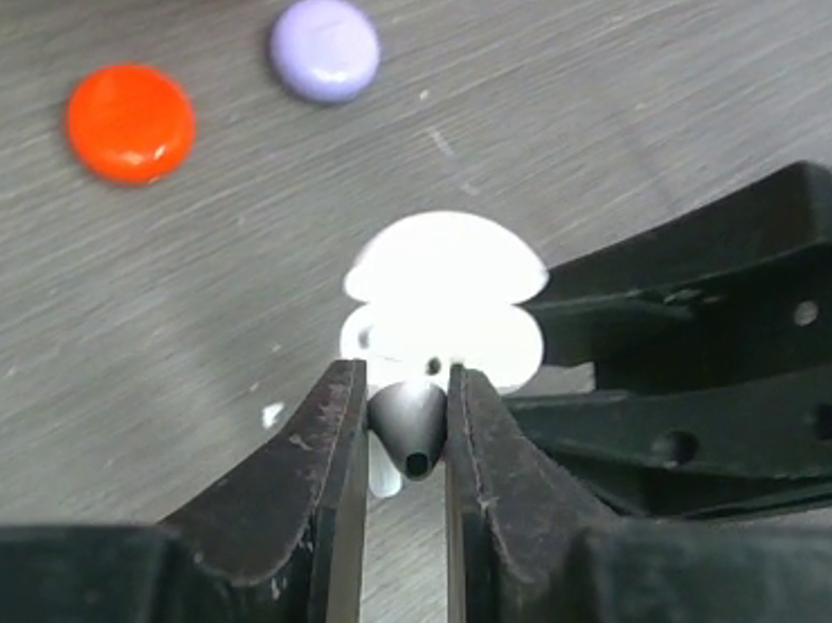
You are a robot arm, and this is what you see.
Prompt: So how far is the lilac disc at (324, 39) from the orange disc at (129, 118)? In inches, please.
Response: 3.7 in.

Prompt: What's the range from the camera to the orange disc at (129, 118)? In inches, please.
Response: 13.6 in.

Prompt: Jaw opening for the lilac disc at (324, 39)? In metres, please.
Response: 0.047 m.

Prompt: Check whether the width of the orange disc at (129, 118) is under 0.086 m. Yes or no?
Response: Yes.

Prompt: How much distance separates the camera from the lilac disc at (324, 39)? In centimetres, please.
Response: 38.6 cm.

